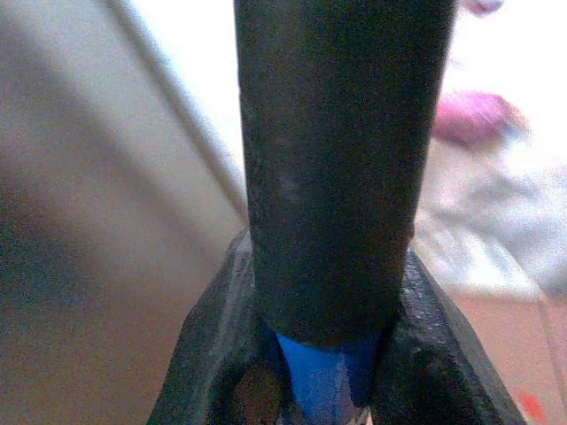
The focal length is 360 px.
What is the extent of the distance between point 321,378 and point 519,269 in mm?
1045

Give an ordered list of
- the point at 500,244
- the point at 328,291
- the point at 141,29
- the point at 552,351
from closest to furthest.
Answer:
the point at 328,291, the point at 141,29, the point at 552,351, the point at 500,244

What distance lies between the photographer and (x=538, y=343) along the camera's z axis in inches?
31.00

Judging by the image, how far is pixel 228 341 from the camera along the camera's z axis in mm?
58

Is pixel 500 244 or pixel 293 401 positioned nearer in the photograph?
pixel 293 401

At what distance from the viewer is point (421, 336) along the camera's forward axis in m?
0.060

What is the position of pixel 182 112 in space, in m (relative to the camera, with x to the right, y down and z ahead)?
(-0.195, -0.191, 0.708)

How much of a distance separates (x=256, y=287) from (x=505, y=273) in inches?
41.03

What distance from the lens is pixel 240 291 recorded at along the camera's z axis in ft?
0.213

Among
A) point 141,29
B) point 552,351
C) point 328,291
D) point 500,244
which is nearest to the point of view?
point 328,291

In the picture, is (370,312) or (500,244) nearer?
(370,312)

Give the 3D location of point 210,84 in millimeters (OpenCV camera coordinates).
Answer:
(-135, -237, 677)

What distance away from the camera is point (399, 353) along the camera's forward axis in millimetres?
62

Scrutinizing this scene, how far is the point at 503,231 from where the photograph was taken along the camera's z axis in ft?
3.296

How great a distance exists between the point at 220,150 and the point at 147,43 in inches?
10.44

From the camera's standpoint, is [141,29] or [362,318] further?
[141,29]

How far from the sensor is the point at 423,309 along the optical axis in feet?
0.208

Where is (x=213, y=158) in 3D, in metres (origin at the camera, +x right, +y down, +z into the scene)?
(-0.154, -0.115, 0.803)

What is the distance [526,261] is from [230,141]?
80.6 centimetres

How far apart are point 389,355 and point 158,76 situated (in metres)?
0.683

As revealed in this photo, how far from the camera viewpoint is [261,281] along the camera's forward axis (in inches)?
2.44

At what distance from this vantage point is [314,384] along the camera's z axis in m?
0.064
